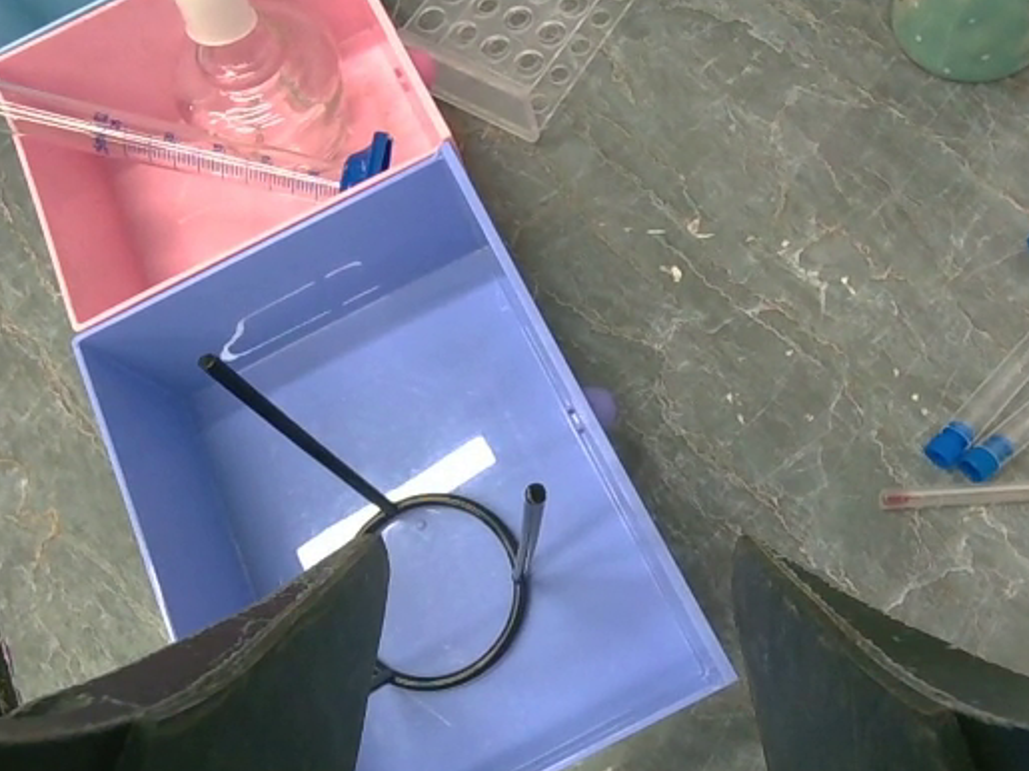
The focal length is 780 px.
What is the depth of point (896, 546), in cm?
31.5
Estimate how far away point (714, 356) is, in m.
0.34
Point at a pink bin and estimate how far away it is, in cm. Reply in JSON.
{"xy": [128, 228], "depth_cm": 39.1}
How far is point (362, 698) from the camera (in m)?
0.14
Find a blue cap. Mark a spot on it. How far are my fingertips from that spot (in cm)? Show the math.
Where the fingertips would meet: pixel (557, 564), depth ~ 14.9 cm
Blue cap: pixel (946, 448), depth ~ 31.2 cm
Forward = object depth - fingertip depth = 31.2 - 14.9 = 16.3 cm
Right of the fingertips ~ 15.4 cm
Down from the fingertips ~ -2.3 cm
Straight-line distance = sqrt(forward**2 + right**2 + down**2) = sqrt(16.3**2 + 15.4**2 + (-2.3)**2) = 22.5 cm
